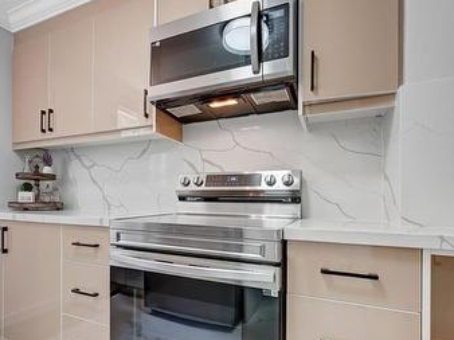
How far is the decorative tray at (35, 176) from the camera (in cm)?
218.8
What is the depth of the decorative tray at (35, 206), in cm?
211.3
